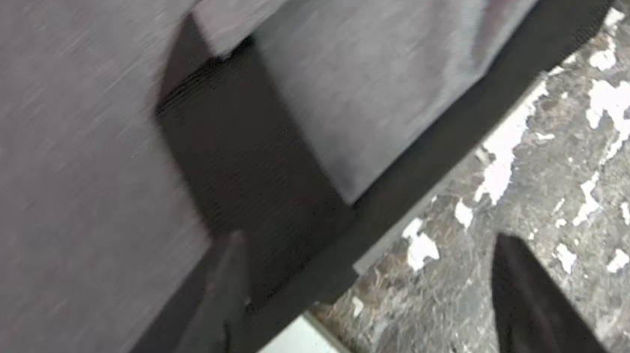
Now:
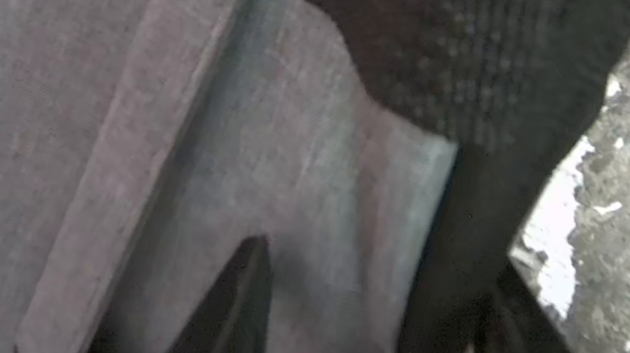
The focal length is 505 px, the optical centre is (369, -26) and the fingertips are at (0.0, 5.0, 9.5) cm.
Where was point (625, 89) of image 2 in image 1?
[578, 61]
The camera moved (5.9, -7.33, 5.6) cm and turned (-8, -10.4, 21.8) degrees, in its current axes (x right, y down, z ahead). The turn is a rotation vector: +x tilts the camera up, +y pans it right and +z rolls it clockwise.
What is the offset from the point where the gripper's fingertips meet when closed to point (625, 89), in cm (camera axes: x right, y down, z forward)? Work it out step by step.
Same point in image 1: (578, 61)
Lens distortion: small
Without the rotation = (578, 61) rotated by (8, 10.4, -21.8) degrees = (699, -114)
Parallax in y = -114 - 89 = -203 px
Pixels from centre = -114 - (-26) = -88 px
Depth = (focal length * move down - pixels from centre * move ahead) / parallax = (505 * (-7.33) - (-88) * 5.6) / (-203) = (-3701.65 - (-492.8)) / (-203) = -3208.85 / (-203) = 15.8 cm
Right of the camera ≈ 8.0 cm
Down from the camera ≈ 3.4 cm
From the fingertips = (right, down, depth) - fingertips = (8.0, 3.4, 15.8) - (0.0, 5.0, 9.5) = (8.0, -1.6, 6.3) cm
Between the fingers? no
